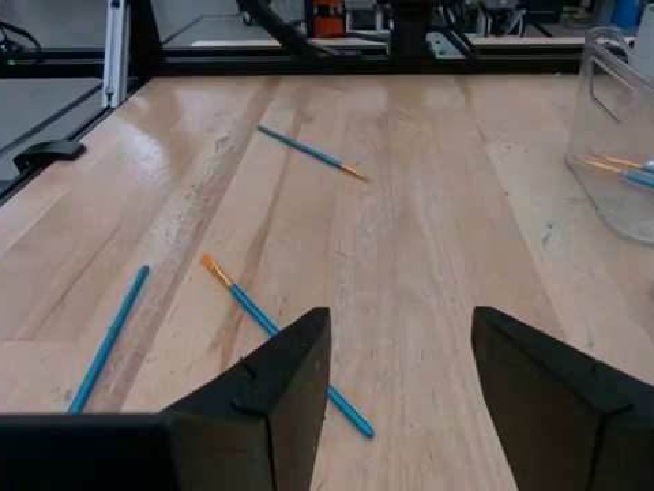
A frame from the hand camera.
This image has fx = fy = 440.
What's the horizontal offset of the thin blue paintbrush at (209, 263) from the tool tip in this view? [millimetres] A rough figure will do. Use signs: + is right. -> -114
Along the tool's pointing axis, how far past the tip is the thin blue paintbrush at (209, 263)? [millimetres] A rough figure will do. -> 183
